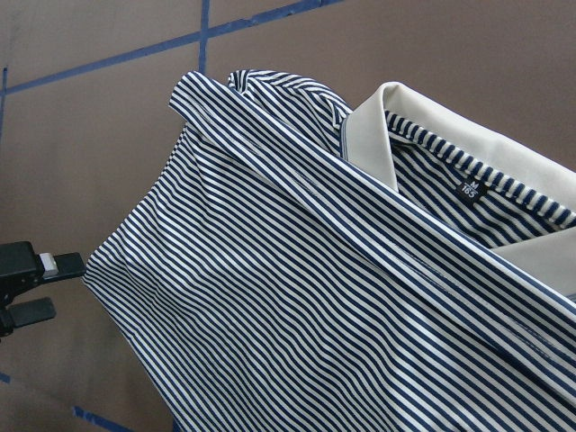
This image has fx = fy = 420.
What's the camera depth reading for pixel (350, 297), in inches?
Around 11.5 inches.
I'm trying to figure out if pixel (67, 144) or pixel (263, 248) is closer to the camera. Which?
Pixel (263, 248) is closer.
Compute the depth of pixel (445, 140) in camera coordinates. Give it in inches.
I'd estimate 10.6 inches.
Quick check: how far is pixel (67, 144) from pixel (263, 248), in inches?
Around 12.4 inches.
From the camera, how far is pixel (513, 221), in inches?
9.9 inches.
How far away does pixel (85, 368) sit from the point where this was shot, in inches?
I'd say 17.6 inches.
